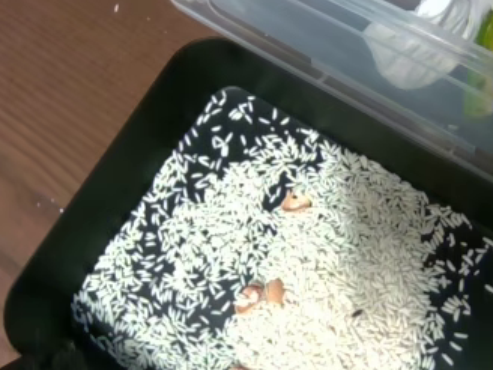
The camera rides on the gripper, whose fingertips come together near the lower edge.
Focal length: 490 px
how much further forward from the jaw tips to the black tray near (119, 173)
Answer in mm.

168 mm

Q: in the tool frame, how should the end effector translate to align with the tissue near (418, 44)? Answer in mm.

45 mm right and 40 mm up

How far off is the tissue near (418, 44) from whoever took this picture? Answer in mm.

188 mm

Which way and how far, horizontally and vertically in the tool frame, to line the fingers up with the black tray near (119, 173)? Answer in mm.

98 mm left and 35 mm down

